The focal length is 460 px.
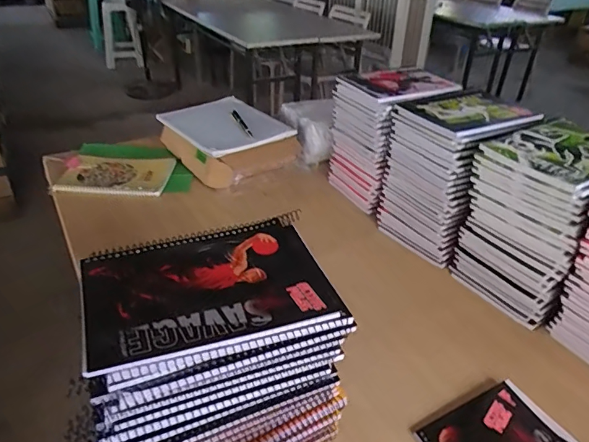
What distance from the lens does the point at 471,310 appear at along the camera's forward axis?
2.369 feet

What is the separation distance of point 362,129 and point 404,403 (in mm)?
530

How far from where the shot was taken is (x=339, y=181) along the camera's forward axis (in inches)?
39.77

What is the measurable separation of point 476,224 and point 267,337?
1.577ft

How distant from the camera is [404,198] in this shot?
84.1cm

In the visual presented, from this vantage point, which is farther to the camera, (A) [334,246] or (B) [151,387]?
(A) [334,246]

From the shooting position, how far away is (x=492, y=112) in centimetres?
78.1

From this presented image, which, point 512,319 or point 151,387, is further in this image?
point 512,319

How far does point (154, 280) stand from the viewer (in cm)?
40.7

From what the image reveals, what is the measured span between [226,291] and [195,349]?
6.9 centimetres

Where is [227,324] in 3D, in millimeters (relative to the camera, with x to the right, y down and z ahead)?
(-53, 83, 364)

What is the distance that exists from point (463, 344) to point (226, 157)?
59.1 centimetres

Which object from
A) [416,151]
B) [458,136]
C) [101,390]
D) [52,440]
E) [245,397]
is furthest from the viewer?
[52,440]

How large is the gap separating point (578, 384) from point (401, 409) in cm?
25.3

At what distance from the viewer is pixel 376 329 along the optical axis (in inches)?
26.44

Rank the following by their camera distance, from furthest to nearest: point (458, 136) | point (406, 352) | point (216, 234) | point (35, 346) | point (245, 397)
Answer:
point (35, 346), point (458, 136), point (406, 352), point (216, 234), point (245, 397)

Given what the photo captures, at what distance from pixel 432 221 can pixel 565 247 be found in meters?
0.219

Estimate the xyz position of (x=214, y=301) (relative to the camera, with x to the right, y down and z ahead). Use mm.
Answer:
(-67, 68, 383)

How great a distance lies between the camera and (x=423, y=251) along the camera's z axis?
82.2cm

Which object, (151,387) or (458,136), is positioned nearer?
(151,387)

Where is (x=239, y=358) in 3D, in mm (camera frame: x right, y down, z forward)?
(-43, 108, 359)

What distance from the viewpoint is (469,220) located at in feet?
2.382

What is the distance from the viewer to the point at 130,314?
0.369 m
